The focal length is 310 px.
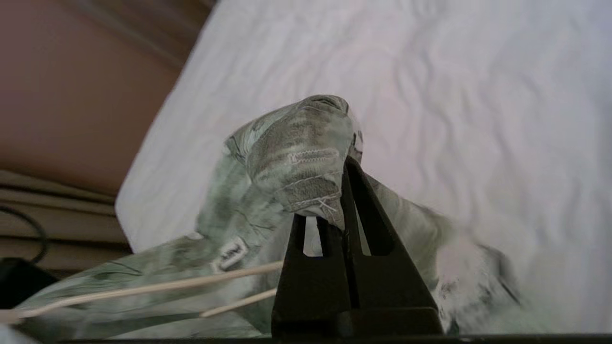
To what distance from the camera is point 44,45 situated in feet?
3.804

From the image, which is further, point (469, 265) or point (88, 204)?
point (88, 204)

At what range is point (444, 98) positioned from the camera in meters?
0.379

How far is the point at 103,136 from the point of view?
142.5cm

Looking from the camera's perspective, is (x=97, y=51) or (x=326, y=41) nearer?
(x=326, y=41)

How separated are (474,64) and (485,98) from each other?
0.050m

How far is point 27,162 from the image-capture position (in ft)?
4.217

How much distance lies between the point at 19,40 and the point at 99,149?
1.648 ft

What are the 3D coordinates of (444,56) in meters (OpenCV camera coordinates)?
(0.178, -0.151, 0.395)

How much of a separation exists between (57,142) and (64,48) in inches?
15.57

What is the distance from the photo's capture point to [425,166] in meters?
0.367

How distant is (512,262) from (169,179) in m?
0.638

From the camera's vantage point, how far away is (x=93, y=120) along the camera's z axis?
137.7 centimetres

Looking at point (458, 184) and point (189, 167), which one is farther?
point (189, 167)

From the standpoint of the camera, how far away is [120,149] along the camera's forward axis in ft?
4.902

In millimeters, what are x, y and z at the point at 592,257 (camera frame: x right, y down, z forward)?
(231, 69, 246)

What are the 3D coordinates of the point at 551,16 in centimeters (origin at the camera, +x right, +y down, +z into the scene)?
(26.8, -17.2, 33.3)

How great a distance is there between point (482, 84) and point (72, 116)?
1.562 metres

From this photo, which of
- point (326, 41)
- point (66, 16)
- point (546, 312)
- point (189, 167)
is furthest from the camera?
point (66, 16)

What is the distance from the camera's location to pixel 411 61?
16.61 inches

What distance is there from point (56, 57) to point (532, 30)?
5.064 ft

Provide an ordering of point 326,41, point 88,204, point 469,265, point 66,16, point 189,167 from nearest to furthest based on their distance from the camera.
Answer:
point 469,265
point 326,41
point 189,167
point 66,16
point 88,204

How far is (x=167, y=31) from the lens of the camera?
1.439 metres
